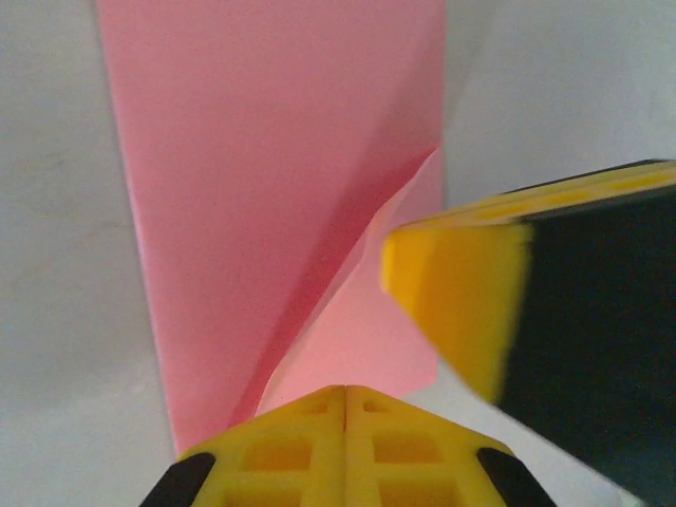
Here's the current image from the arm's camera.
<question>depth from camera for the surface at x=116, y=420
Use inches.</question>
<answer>About 4.2 in</answer>
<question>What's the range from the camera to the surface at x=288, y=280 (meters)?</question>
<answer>About 0.124 m</answer>
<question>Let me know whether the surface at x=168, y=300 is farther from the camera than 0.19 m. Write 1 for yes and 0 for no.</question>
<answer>0</answer>
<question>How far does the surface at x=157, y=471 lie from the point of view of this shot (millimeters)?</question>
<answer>About 116 mm</answer>
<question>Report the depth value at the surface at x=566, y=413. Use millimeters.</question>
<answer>About 72 mm</answer>
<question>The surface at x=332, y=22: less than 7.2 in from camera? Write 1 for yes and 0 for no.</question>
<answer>1</answer>
